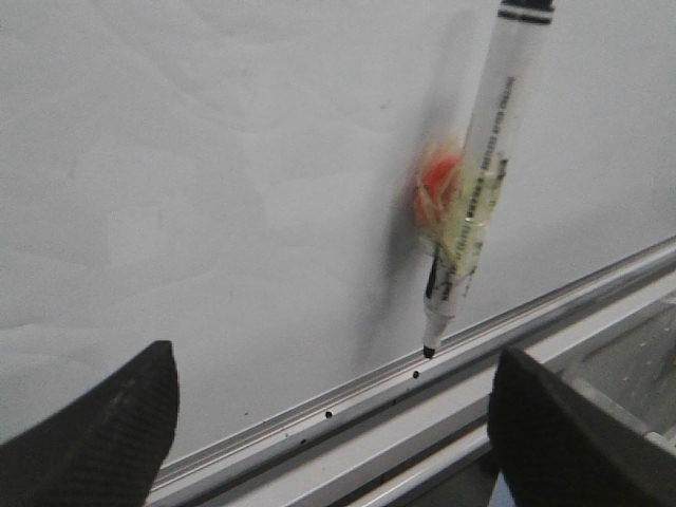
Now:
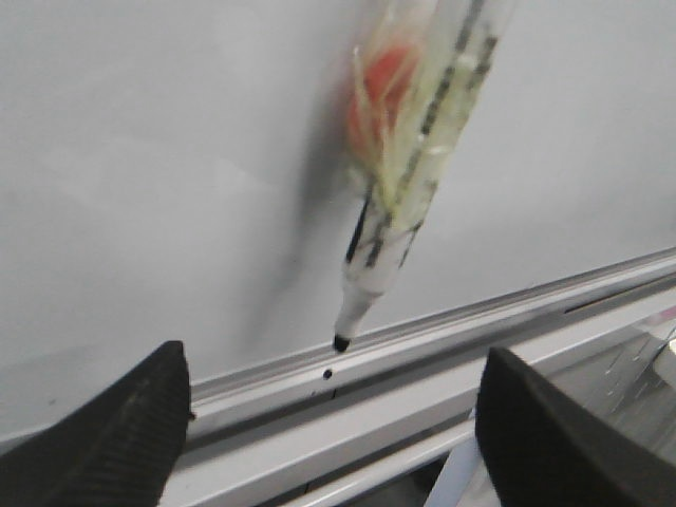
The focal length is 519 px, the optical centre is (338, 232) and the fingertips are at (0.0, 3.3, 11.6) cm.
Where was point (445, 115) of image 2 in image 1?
[481, 204]
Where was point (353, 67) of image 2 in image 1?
[415, 179]
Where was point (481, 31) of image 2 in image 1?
[496, 157]
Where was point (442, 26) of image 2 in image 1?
[471, 156]
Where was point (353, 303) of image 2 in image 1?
[435, 325]
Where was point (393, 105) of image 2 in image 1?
[446, 200]
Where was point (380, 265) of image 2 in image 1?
[451, 298]
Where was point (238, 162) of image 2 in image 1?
[343, 247]
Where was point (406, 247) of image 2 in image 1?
[467, 284]
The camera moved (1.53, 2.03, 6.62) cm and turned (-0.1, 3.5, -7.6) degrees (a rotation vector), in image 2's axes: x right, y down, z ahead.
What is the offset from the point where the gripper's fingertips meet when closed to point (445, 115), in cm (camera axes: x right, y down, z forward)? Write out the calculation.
In image 1: (481, 204)
Lens distortion: small
Corrected for the turn = (481, 204) rotated by (0.1, -3.5, 7.6) degrees = (450, 220)
Parallax in y = 220 - 115 = 105 px
Pixels from centre = 220 - 232 = -12 px
Depth = (focal length × move down - pixels from centre × move ahead) / parallax = (519 × 2.03 - (-12) × 6.62) / 105 = (1053.57 - (-79.44)) / 105 = 1133.01 / 105 = 10.8 cm
Right of the camera = (x - centre x) × depth / focal length = (445 - 338) × 10.8 / 519 = 2.2 cm
Down from the camera = (y - centre y) × depth / focal length = (115 - 232) × 10.8 / 519 = -2.4 cm
From the fingertips = (right, down, depth) - fingertips = (2.2, -2.4, 10.8) - (0.0, 3.3, 11.6) = (2.2, -5.7, -0.8) cm
Between the fingers? no
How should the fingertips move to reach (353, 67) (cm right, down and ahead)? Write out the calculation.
In image 1: (415, 179)
Lens distortion: small
Corrected for the turn = (415, 179) rotated by (0.1, -3.5, 7.6) degrees = (389, 187)
Parallax in y = 187 - 67 = 120 px
Pixels from centre = 187 - 232 = -45 px
Depth = (focal length × move down - pixels from centre × move ahead) / parallax = (519 × 2.03 - (-45) × 6.62) / 120 = (1053.57 - (-297.9)) / 120 = 1351.47 / 120 = 11.3 cm
Right of the camera = (x - centre x) × depth / focal length = (353 - 338) × 11.3 / 519 = 0.3 cm
Down from the camera = (y - centre y) × depth / focal length = (67 - 232) × 11.3 / 519 = -3.6 cm
From the fingertips = (right, down, depth) - fingertips = (0.3, -3.6, 11.3) - (0.0, 3.3, 11.6) = (0.3, -6.9, -0.3) cm
Between the fingers? no
